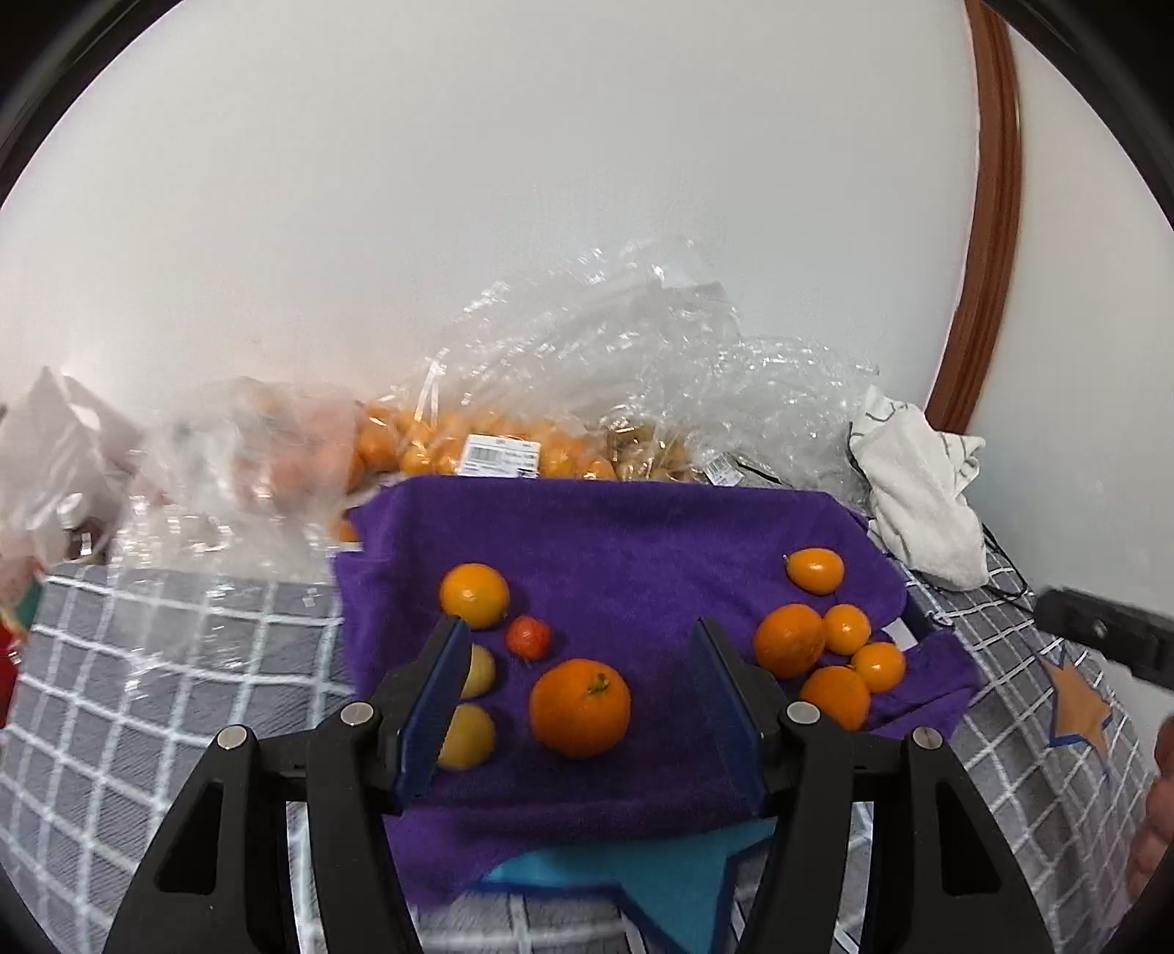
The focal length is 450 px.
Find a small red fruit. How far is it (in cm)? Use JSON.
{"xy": [529, 637], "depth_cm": 20.6}
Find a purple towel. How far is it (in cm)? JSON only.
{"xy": [646, 529], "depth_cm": 30.6}
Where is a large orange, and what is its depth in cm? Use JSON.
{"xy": [580, 707], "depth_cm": 16.3}
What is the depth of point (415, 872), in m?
0.11
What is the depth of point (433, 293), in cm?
34.4
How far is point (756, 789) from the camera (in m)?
0.06
